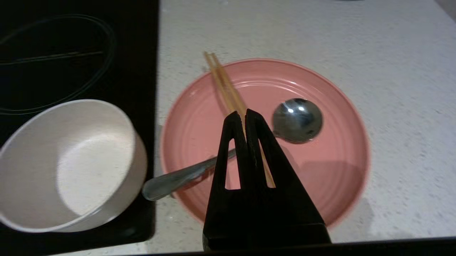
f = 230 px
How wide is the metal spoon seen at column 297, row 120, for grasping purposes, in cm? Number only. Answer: 5.2
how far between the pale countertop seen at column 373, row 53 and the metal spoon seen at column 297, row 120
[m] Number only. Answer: 0.171
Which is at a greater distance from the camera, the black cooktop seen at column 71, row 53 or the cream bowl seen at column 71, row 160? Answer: black cooktop
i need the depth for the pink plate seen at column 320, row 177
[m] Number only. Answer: 0.219
